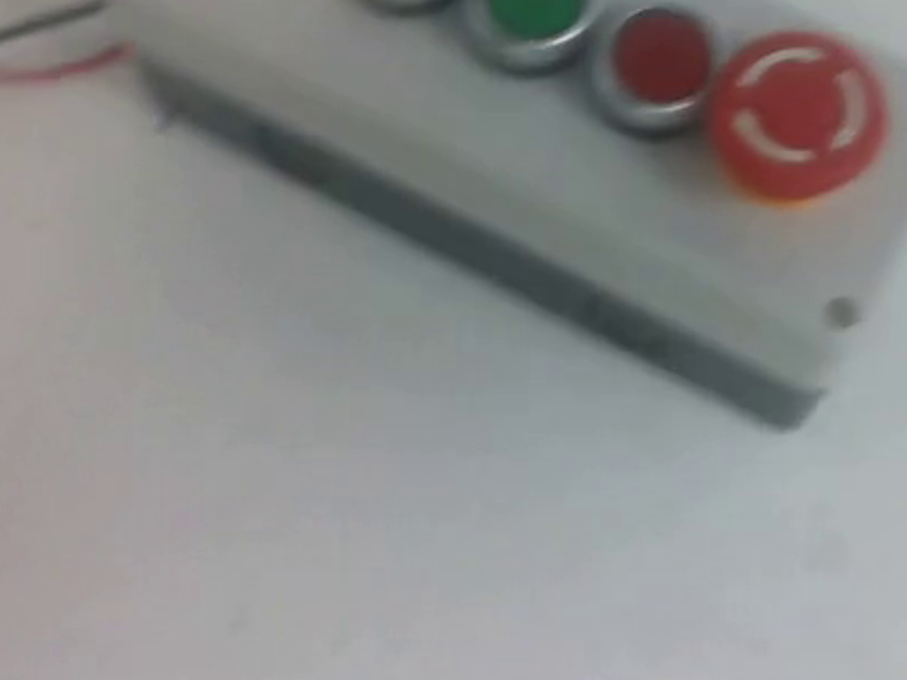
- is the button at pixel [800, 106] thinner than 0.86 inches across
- No.
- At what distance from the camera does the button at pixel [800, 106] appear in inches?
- 12.0 inches.
